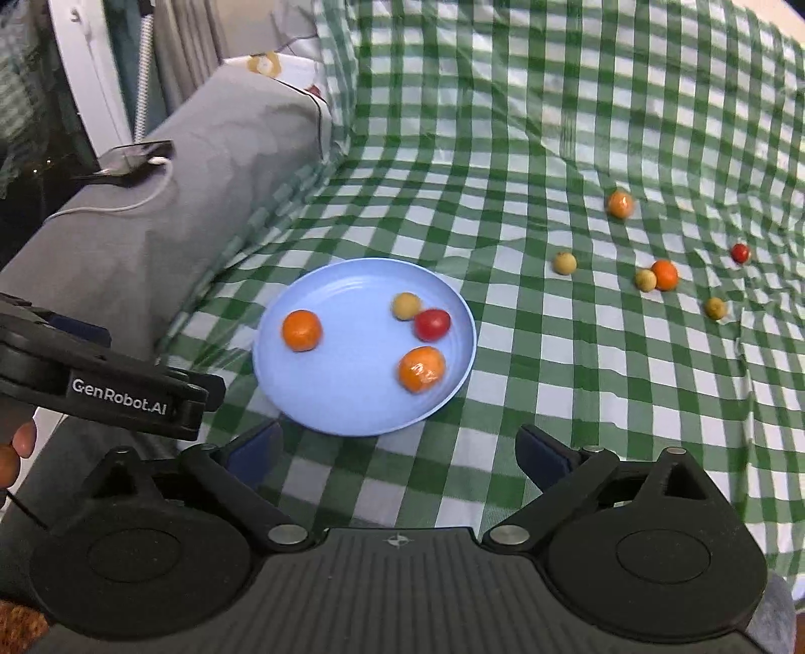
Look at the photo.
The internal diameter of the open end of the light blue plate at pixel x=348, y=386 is 18.9 centimetres.
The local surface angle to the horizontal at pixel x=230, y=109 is 25°.
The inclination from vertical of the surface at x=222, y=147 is 40°.
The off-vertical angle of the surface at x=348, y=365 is 89°.
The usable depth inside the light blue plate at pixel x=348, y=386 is 2.0 centimetres.
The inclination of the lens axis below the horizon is 51°.
